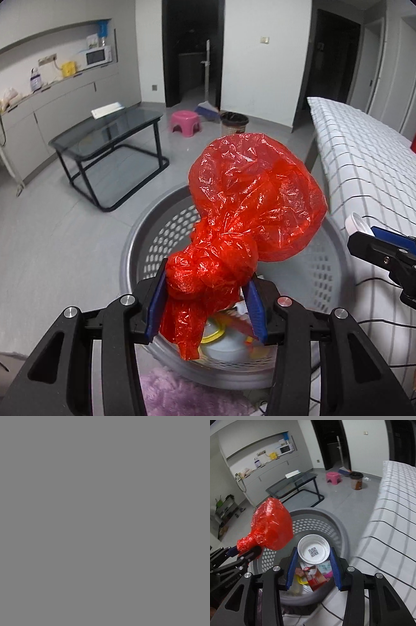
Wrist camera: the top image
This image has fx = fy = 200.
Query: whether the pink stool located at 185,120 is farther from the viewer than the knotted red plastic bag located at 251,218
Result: Yep
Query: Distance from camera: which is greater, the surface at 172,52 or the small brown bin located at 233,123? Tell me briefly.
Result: The surface at 172,52, I'd say.
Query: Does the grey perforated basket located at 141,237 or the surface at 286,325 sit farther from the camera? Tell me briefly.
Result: I think the grey perforated basket located at 141,237.
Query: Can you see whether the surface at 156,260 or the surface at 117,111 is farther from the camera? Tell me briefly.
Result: The surface at 117,111 is the farther one.
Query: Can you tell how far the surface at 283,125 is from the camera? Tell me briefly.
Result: Depth: 212 centimetres.
